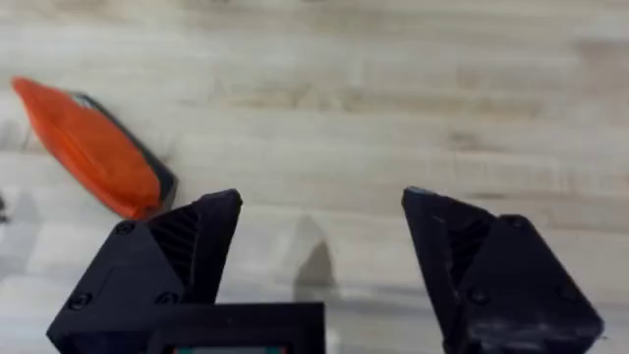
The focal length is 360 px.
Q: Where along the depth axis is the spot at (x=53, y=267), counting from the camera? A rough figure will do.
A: 43 cm
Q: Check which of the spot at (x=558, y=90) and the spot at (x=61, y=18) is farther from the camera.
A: The spot at (x=61, y=18)
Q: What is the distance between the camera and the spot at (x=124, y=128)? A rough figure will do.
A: 49 cm
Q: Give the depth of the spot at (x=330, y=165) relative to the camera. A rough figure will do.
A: 45 cm
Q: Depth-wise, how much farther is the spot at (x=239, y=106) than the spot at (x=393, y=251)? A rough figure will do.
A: 8 cm
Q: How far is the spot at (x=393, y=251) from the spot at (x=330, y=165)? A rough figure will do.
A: 13 cm
